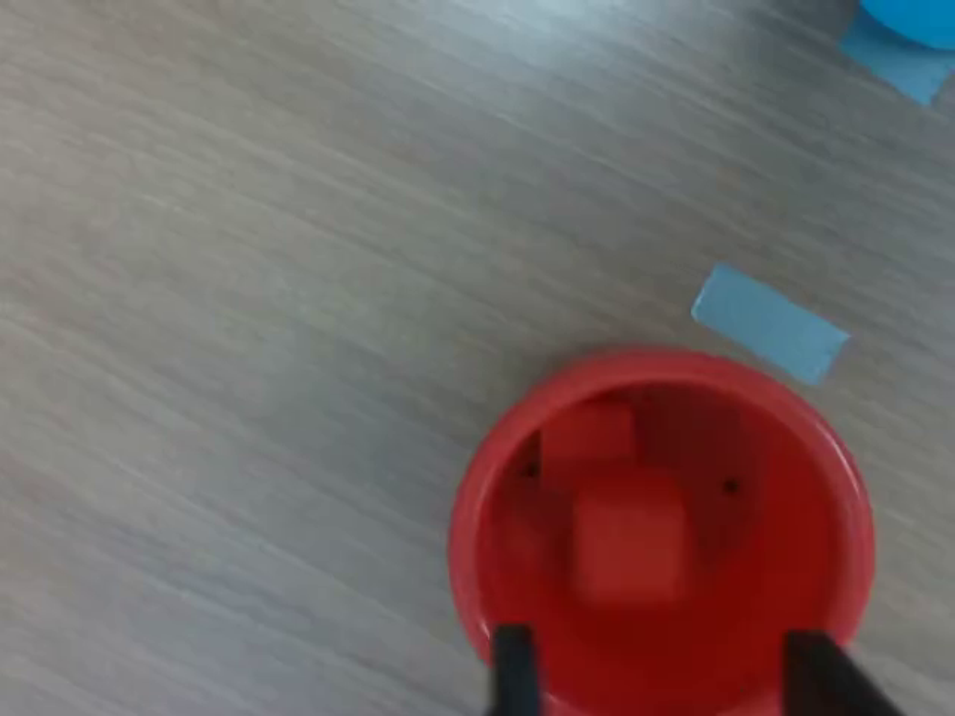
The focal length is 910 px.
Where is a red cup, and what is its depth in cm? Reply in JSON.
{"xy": [781, 560], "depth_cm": 24.3}
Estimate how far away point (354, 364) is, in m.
0.283
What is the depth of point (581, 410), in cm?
24.6
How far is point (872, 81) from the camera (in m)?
0.258
